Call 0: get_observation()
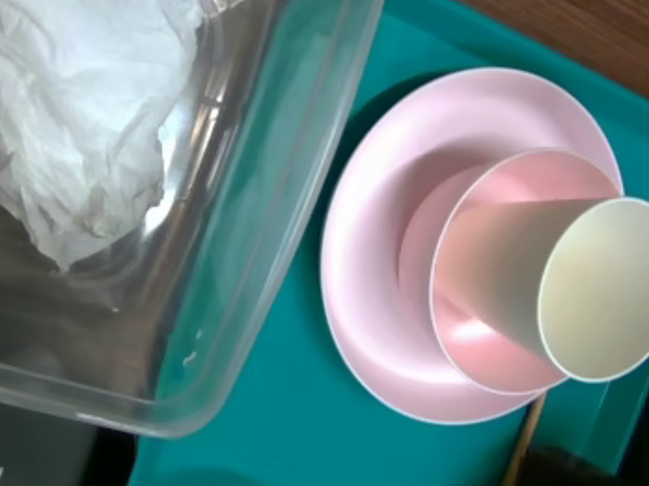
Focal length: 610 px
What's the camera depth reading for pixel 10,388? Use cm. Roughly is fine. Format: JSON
{"value_cm": 18}

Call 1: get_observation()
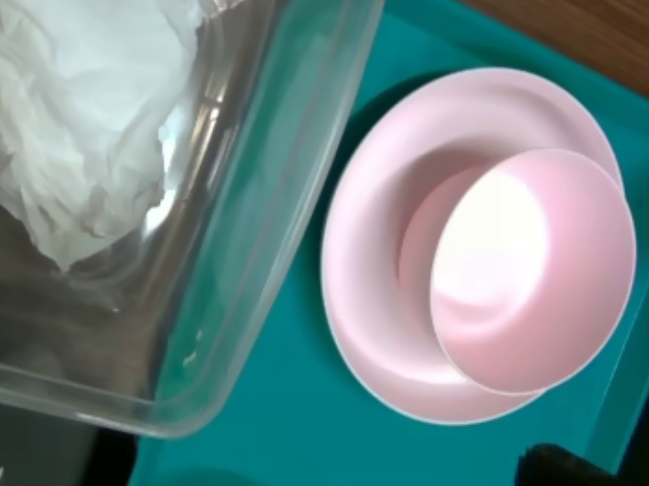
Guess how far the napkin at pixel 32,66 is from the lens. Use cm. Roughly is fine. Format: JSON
{"value_cm": 21}

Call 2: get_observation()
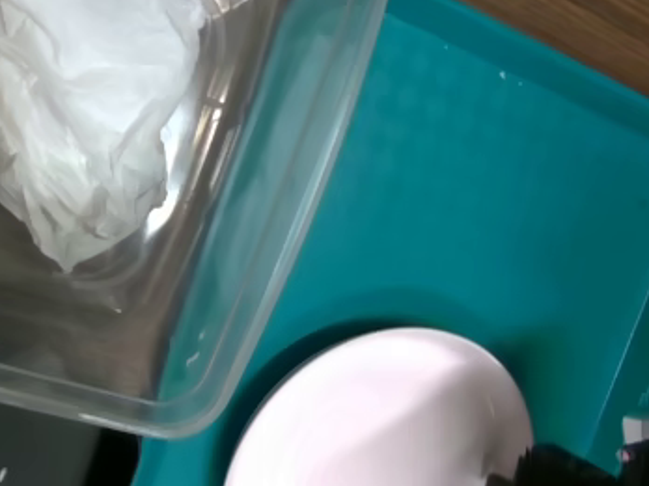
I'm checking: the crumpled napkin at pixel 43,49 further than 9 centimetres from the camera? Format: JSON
{"value": true}

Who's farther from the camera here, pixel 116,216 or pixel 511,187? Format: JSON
{"value": "pixel 511,187"}

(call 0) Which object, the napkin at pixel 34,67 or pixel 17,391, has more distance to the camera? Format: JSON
{"value": "napkin at pixel 34,67"}

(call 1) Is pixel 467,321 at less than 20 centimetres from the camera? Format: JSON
{"value": false}

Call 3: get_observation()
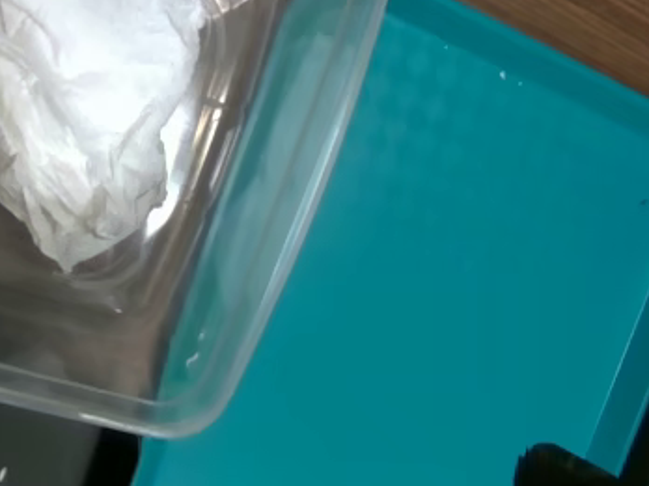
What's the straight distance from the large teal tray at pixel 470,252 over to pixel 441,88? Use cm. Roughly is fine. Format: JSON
{"value_cm": 9}

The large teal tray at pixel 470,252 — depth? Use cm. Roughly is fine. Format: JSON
{"value_cm": 35}

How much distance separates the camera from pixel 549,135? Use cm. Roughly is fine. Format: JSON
{"value_cm": 36}

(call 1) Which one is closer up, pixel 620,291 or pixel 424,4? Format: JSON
{"value": "pixel 424,4"}

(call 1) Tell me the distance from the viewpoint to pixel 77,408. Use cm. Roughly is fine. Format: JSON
{"value_cm": 17}

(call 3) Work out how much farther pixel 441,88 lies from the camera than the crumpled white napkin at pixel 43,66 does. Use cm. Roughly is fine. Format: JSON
{"value_cm": 12}

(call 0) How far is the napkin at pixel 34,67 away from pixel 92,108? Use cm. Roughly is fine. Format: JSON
{"value_cm": 3}

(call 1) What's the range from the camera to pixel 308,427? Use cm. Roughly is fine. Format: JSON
{"value_cm": 33}

